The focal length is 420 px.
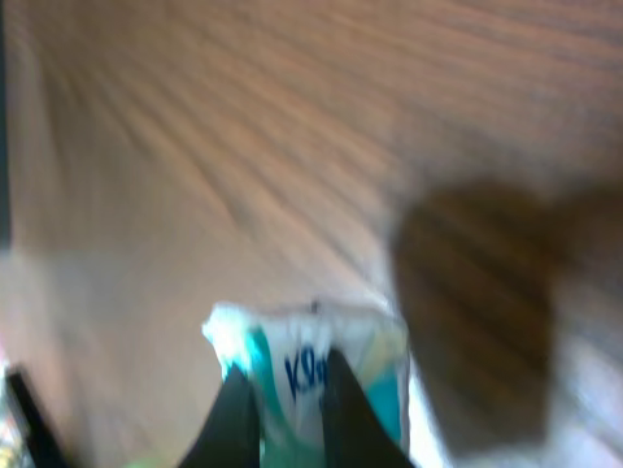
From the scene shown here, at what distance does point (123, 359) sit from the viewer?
0.273 m

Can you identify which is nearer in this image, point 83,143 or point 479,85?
point 479,85

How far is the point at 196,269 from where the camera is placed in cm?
19.7

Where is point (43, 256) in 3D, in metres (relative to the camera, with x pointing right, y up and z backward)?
(-0.241, -0.020, -0.357)

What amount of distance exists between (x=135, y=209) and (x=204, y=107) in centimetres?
8.6

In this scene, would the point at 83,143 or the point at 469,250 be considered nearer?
the point at 469,250

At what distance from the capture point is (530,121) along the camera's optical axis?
98mm

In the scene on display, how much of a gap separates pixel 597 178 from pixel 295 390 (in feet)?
0.249

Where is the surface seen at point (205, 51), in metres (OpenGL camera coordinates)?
(-0.043, 0.073, -0.166)

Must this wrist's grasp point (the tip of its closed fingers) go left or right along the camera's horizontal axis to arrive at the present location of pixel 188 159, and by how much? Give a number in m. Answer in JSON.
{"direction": "left", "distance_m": 0.047}

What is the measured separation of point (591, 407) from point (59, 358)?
1.375 ft

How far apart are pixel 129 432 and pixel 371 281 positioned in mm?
251

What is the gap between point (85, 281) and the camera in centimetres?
29.8

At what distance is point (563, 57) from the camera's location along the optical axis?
0.092 meters

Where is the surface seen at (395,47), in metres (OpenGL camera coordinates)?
(0.022, 0.050, -0.115)

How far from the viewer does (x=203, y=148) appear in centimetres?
17.7

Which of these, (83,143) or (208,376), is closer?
(208,376)

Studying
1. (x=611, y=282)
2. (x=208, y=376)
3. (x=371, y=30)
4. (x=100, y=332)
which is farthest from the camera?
(x=100, y=332)

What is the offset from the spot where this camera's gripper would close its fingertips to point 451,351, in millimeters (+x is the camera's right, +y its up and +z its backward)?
(46, 2, -25)

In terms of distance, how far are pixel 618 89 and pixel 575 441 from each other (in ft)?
0.258

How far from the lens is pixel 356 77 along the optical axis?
0.124m

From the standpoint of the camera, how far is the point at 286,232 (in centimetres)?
15.3

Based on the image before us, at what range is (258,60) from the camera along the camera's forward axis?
148 mm

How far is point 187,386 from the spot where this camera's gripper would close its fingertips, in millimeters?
149

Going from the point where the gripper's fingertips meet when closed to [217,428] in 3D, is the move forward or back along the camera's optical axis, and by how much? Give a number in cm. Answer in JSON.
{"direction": "back", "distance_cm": 3.2}

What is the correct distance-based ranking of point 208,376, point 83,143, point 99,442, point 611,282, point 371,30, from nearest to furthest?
point 611,282 < point 371,30 < point 208,376 < point 83,143 < point 99,442

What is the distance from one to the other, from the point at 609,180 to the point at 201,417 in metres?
0.204
